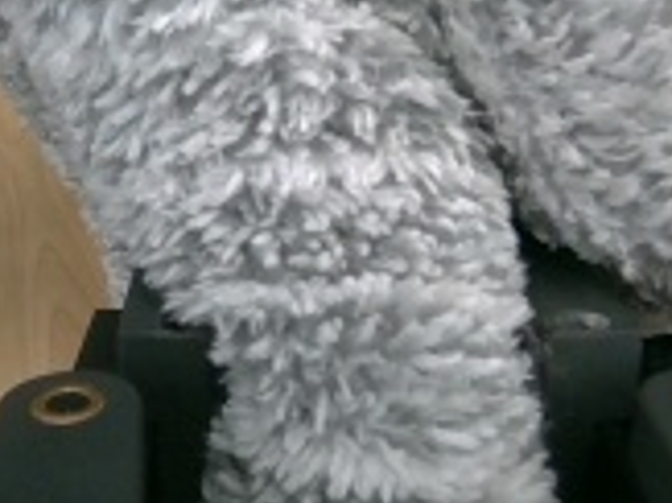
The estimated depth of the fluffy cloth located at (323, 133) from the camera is 7.6 cm.
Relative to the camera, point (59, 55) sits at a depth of 7.6 cm.
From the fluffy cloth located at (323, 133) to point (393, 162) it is 0.7 cm.
